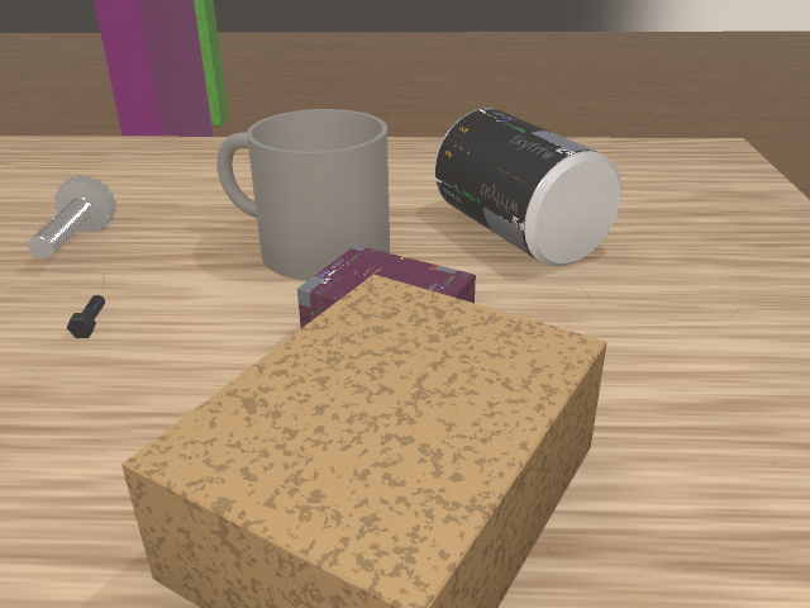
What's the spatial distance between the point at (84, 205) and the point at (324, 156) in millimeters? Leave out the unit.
191
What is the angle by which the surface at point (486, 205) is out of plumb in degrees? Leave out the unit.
6
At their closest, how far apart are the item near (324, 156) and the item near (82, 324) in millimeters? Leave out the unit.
98
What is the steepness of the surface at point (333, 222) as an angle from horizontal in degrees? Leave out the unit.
90
